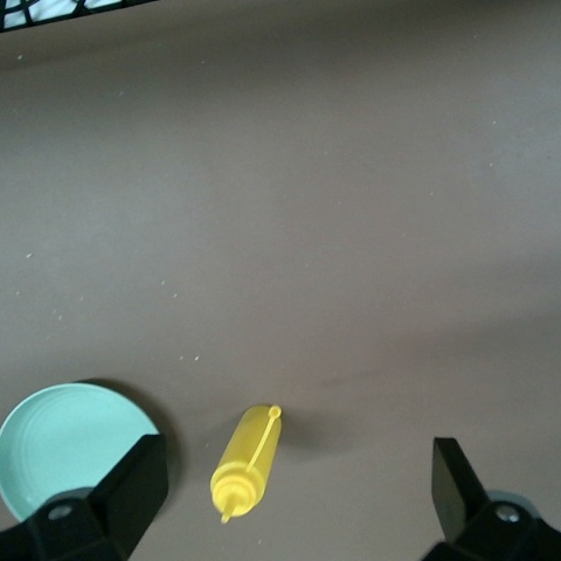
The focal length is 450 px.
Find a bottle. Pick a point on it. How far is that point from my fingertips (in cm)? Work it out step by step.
Where the fingertips would meet: pixel (305, 447), depth ≈ 16.4 cm
Bottle: pixel (247, 462), depth ≈ 40.1 cm
Forward = object depth - fingertip depth = 40.1 - 16.4 = 23.7 cm
Right of the fingertips ≈ -6.7 cm
Down from the fingertips ≈ 10.0 cm
Straight-line distance = sqrt(forward^2 + right^2 + down^2) = sqrt(23.7^2 + (-6.7)^2 + 10.0^2) = 26.6 cm
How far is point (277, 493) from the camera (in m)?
0.545
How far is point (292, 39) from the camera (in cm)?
48.6
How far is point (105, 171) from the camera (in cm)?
50.2
